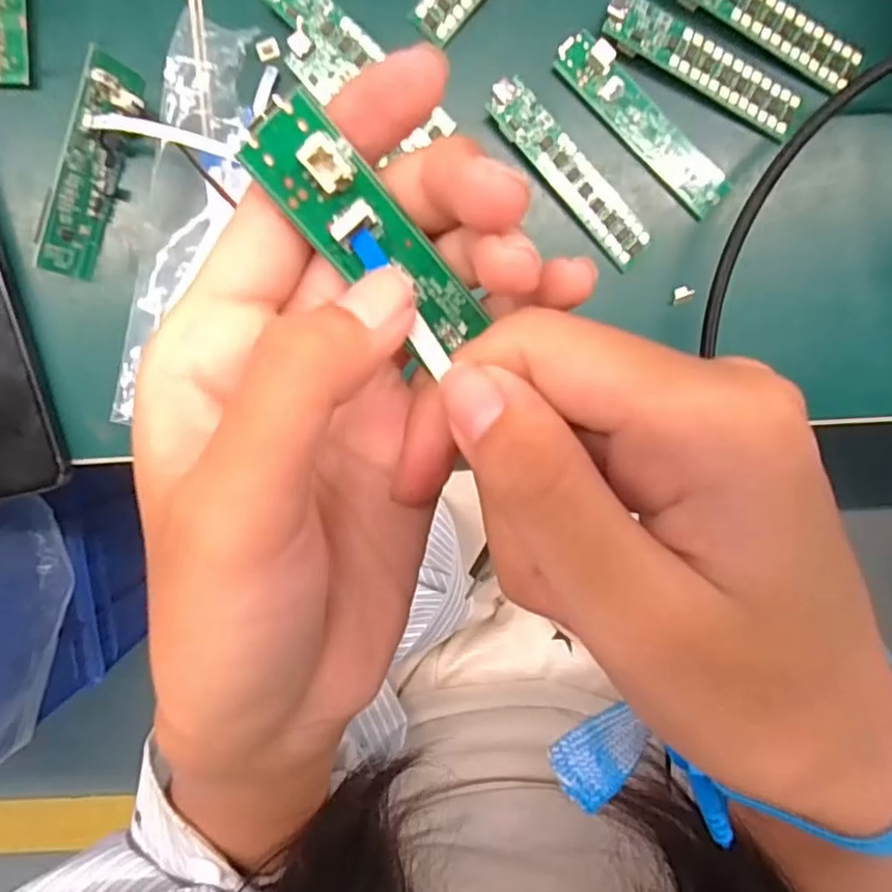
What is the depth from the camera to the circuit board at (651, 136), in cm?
24.3
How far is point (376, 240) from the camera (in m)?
0.115
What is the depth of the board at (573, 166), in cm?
24.6
